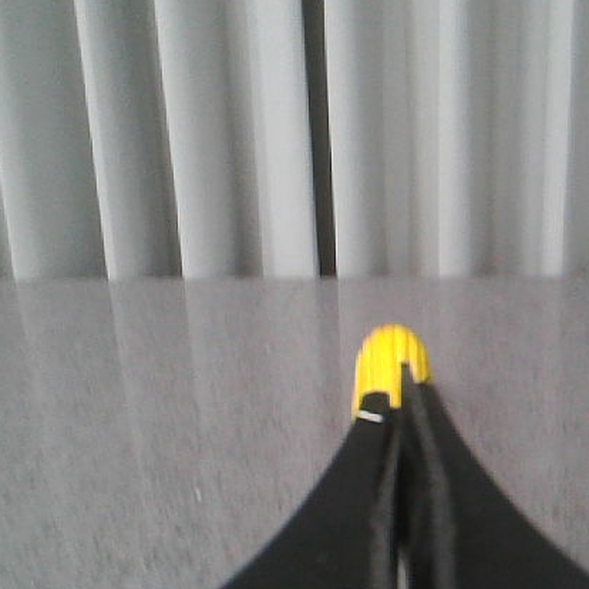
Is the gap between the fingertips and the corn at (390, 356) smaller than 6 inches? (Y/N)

N

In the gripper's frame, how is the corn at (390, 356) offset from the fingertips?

left 0.2 inches, down 5.8 inches, forward 11.6 inches

